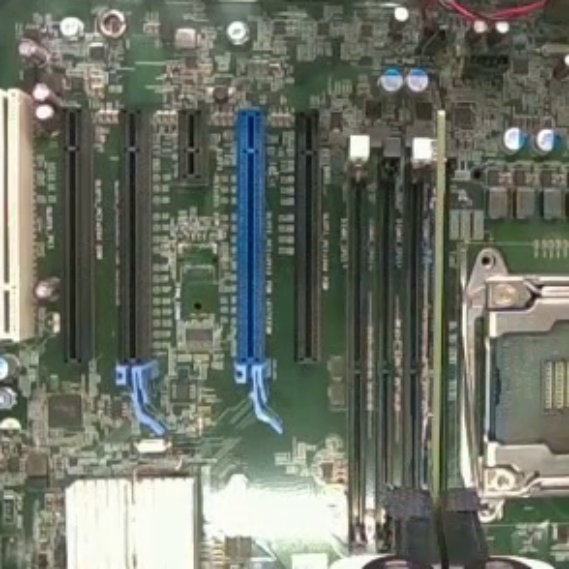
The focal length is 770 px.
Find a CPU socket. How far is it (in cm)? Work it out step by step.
Pixel: (560, 391)
Endpoints: (559, 275), (566, 493)
Size in pixels = √((566 − 559)² + (493 − 275)²) = 218 px
Real size ≈ 8.4 cm
Depth = focal length × real size / size in pixels = 770 × 8.4 / 218 = 29.7 cm
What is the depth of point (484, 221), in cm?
29.1
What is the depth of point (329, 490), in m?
0.287
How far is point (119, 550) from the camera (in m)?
0.271
